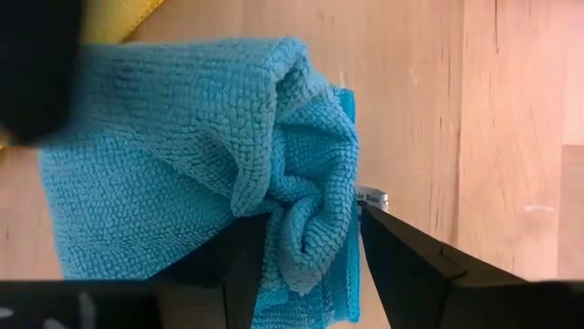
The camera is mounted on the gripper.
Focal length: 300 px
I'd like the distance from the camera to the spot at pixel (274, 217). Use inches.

3.9 inches

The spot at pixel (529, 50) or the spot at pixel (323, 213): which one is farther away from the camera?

the spot at pixel (529, 50)

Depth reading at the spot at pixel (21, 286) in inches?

1.4 inches

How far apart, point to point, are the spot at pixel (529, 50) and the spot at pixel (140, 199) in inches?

6.6 inches

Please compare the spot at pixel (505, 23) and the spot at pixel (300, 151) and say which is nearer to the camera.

the spot at pixel (300, 151)

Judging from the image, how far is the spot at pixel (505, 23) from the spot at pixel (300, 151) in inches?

4.3 inches

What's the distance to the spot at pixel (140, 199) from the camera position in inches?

3.9 inches

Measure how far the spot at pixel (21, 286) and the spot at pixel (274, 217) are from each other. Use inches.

2.7 inches

